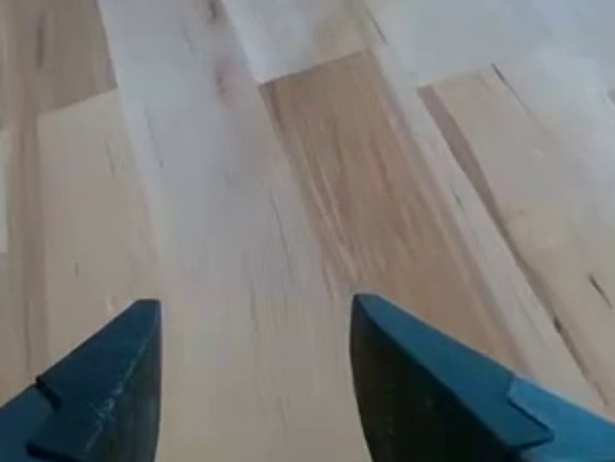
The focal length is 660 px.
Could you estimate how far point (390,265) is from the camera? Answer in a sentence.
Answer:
The image puts point (390,265) at a depth of 17.7 cm.
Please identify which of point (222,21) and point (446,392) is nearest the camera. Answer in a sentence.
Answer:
When point (222,21) and point (446,392) are compared by distance to the camera, the closer is point (446,392).
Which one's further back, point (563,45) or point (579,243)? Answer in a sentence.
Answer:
When point (563,45) and point (579,243) are compared by camera distance, the farther is point (563,45).
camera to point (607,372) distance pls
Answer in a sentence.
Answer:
The range from the camera to point (607,372) is 16.1 cm.
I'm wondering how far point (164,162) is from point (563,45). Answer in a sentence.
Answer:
The Euclidean distance from point (563,45) to point (164,162) measures 12.6 cm.
